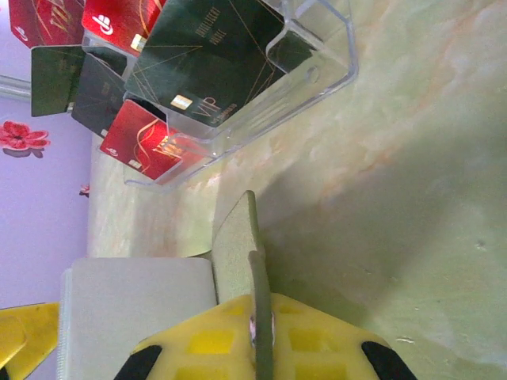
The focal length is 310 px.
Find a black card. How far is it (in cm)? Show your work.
Position in the image: (203, 65)
Edges: (154, 26), (270, 84)
Size in the image = √((270 - 154)² + (84 - 26)²) = 130 px
Real size ≈ 5.3 cm
Depth = focal length · real size / size in the image = 310 · 5.3 / 130 = 12.6 cm
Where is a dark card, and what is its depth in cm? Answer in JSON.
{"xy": [57, 65], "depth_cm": 16.9}
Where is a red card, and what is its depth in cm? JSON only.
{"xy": [50, 23], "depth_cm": 17.8}
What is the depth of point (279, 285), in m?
0.129
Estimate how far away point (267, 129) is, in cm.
14.5
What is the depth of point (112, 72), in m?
0.168
